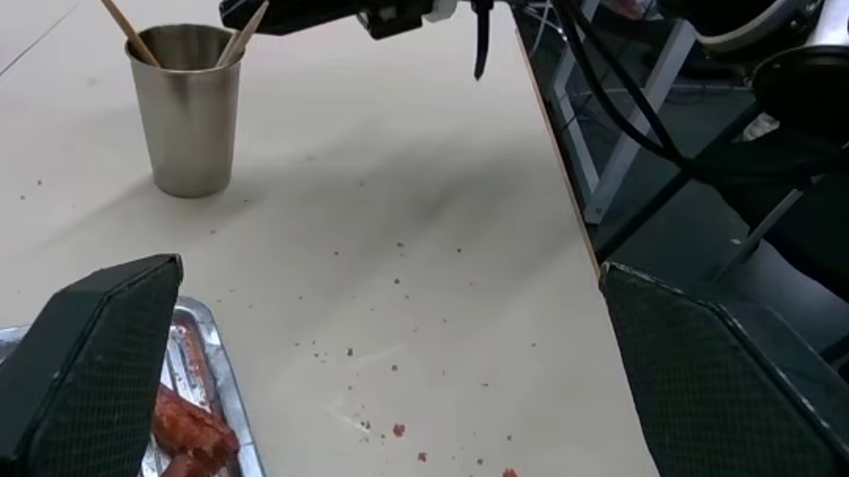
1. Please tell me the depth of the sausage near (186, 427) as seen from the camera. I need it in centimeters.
23.2 centimeters.
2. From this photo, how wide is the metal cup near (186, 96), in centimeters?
5.3 centimeters.
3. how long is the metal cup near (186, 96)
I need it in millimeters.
98 millimeters.
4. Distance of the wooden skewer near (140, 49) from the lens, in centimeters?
33.9 centimeters.
